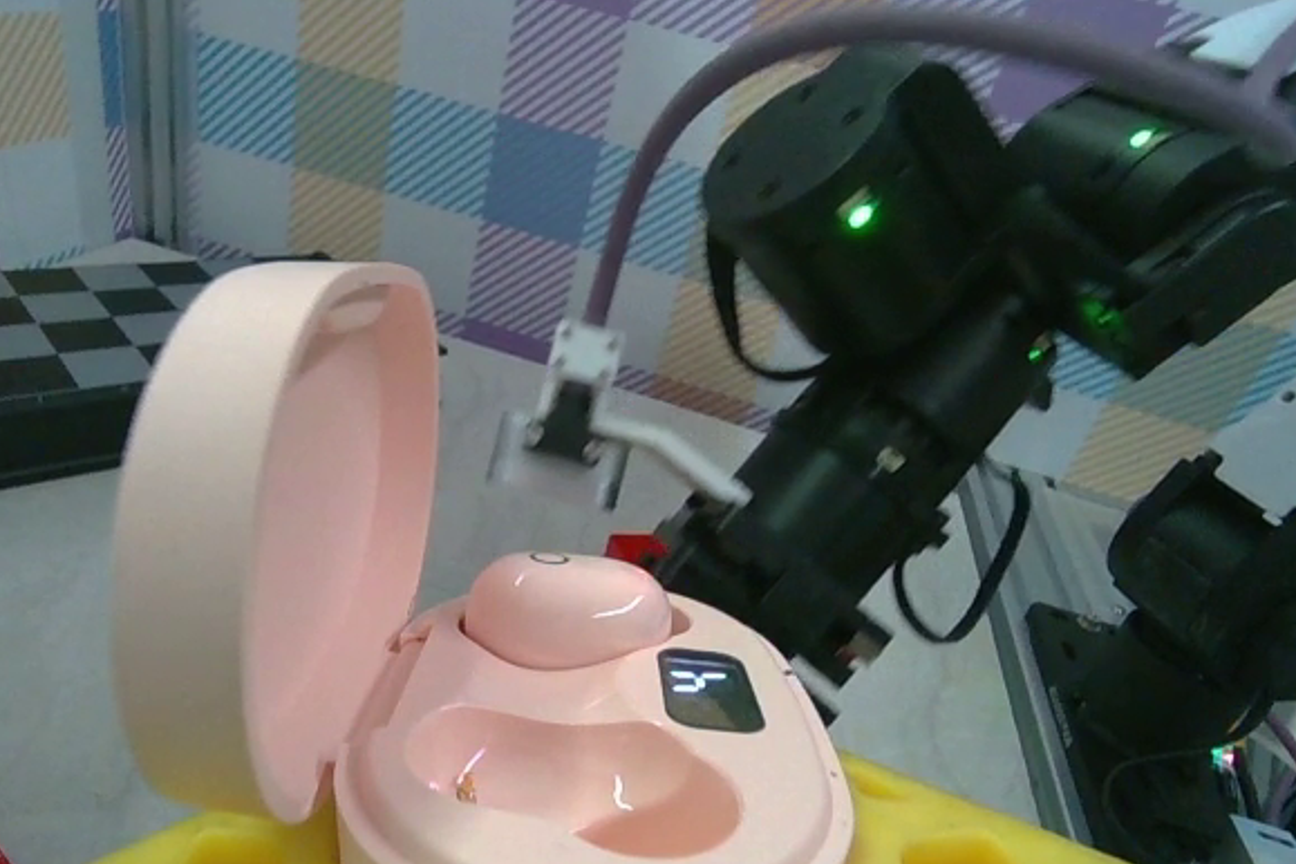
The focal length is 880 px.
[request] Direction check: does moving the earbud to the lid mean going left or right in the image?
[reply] left
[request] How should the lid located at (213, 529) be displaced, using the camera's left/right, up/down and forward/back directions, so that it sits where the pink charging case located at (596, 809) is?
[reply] right 1.0 inches, then down 0.9 inches, then forward 0.5 inches
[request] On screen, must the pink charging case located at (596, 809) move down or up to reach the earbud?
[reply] up
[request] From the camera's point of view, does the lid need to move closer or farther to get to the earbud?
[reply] farther
